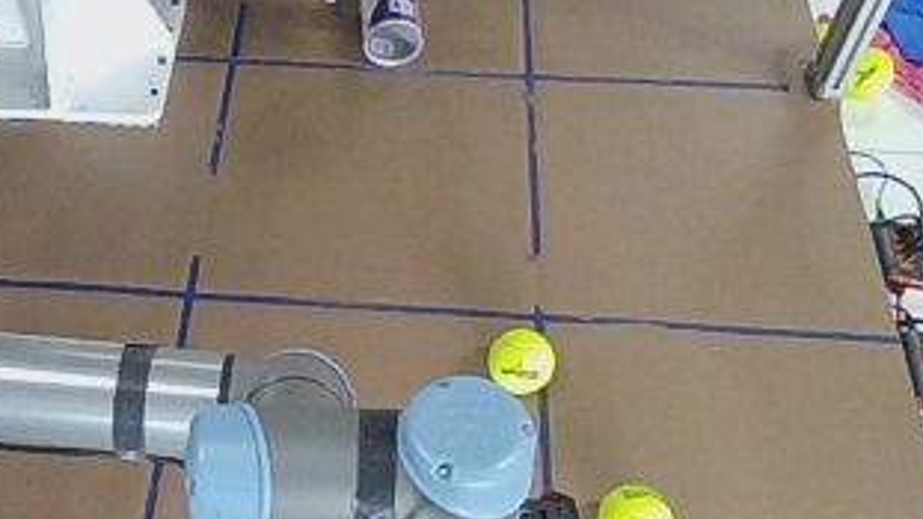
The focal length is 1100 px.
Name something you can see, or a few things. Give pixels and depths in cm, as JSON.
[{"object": "yellow tennis ball on desk", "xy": [871, 78], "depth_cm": 155.3}, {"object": "blue cloth ball", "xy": [921, 19], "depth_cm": 167.0}, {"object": "orange black power strip", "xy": [900, 244], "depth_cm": 138.3}]
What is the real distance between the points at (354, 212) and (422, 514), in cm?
76.8
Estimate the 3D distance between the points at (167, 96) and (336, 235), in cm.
31.7
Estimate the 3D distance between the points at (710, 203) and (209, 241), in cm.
61.1
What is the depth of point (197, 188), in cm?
135.0
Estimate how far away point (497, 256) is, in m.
1.29
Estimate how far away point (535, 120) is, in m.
1.42
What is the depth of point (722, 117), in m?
1.42
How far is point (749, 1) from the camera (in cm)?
156.0
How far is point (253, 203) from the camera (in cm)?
133.6
